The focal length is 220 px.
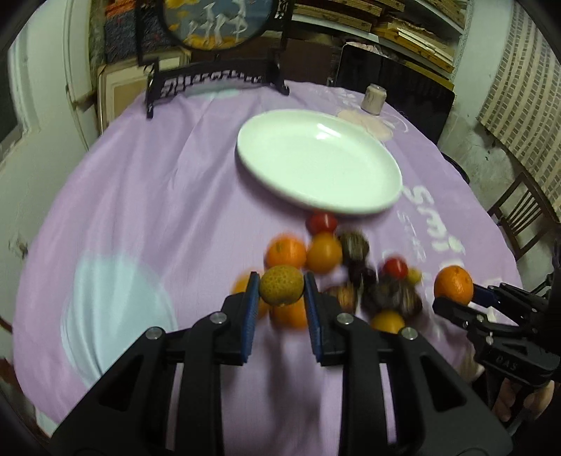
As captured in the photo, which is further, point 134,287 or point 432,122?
point 432,122

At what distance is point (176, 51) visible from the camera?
79.9 cm

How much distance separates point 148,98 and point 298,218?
0.448 m

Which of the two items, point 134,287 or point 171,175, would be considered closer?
point 134,287

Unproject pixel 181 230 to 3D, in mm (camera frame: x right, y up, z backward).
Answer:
(-103, -9, -209)

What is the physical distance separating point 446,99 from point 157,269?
6.145 ft

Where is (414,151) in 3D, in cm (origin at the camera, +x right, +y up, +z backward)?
(33.1, 17.5, -43.4)

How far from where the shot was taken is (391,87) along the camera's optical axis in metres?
1.037

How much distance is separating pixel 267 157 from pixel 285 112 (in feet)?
0.415

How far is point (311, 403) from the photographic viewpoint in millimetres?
126

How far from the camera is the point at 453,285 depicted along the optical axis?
0.434ft

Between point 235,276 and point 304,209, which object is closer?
point 235,276

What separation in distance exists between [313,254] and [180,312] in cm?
13.1

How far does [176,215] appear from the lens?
0.225m

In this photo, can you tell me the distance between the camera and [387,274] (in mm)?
192

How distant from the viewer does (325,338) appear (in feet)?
0.214

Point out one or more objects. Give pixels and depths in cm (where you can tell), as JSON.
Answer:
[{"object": "small yellow-green fruit", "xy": [281, 285], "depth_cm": 11.1}, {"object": "wooden chair", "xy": [518, 210]}, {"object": "empty white oval plate", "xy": [350, 196], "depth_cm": 28.3}]

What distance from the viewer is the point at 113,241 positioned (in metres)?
0.186
